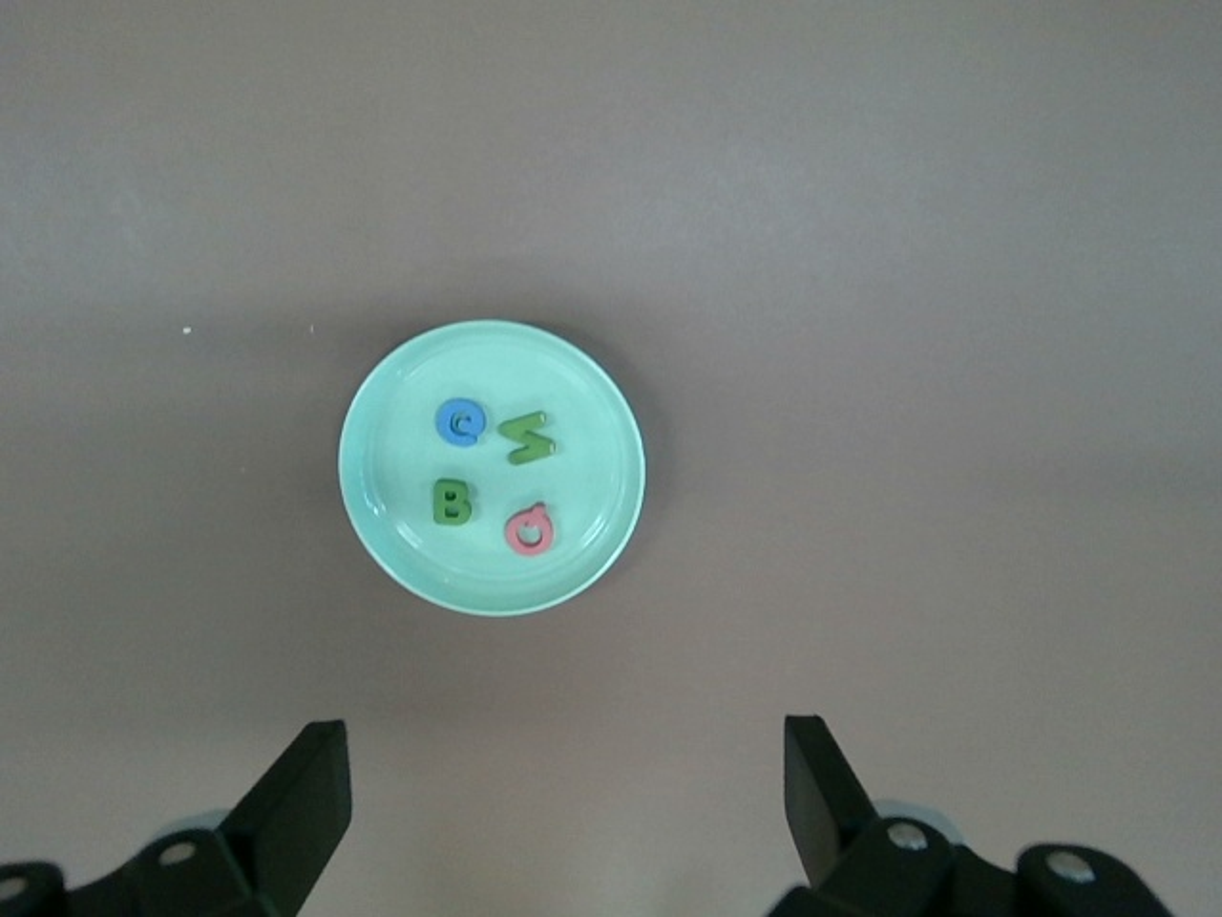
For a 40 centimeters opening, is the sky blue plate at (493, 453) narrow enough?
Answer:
Yes.
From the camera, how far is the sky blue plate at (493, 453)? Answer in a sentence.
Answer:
Relative to the camera, the sky blue plate at (493, 453) sits at a depth of 495 millimeters.
